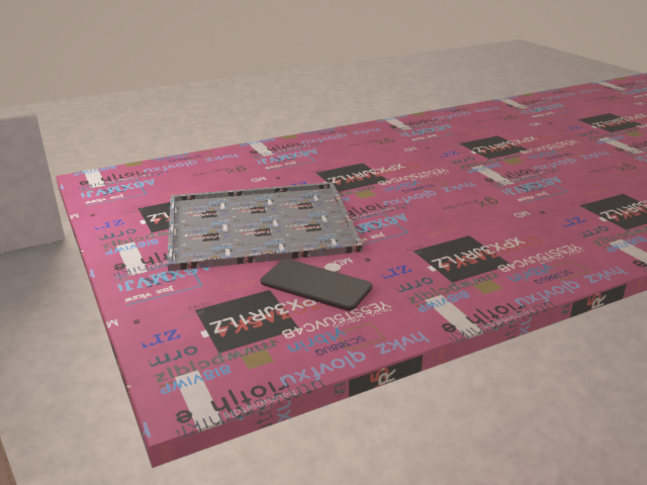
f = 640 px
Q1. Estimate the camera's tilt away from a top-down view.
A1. 61 degrees.

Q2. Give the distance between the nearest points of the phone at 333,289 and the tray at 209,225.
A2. 1 centimetre.

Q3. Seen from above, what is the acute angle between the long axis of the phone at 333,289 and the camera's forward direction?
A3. 61 degrees.

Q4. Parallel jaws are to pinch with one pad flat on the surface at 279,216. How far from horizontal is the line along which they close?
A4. 90 degrees.

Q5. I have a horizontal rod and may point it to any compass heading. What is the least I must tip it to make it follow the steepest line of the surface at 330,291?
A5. 0 degrees.

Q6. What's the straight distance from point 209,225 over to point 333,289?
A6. 28 centimetres.

